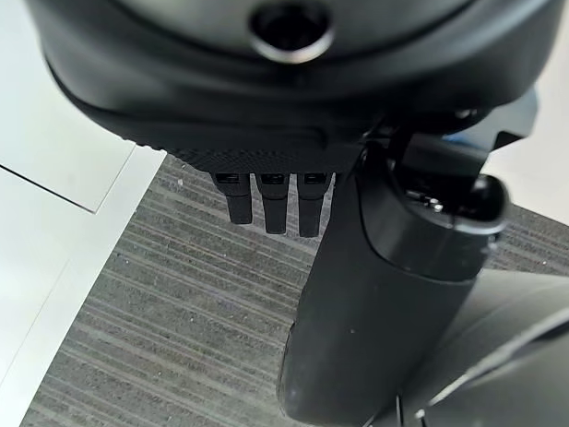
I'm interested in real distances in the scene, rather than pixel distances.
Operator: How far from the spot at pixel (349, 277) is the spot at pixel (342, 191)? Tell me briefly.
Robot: That's roughly 22 mm.
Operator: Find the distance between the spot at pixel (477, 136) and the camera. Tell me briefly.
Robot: The spot at pixel (477, 136) sits about 54 mm away.
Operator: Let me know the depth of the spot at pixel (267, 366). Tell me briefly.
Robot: Roughly 485 mm.
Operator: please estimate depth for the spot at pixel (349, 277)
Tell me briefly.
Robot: Close to 70 mm.
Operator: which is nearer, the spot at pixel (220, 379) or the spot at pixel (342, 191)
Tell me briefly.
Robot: The spot at pixel (342, 191) sits closer.
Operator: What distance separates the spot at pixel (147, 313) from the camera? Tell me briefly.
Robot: Approximately 513 mm.
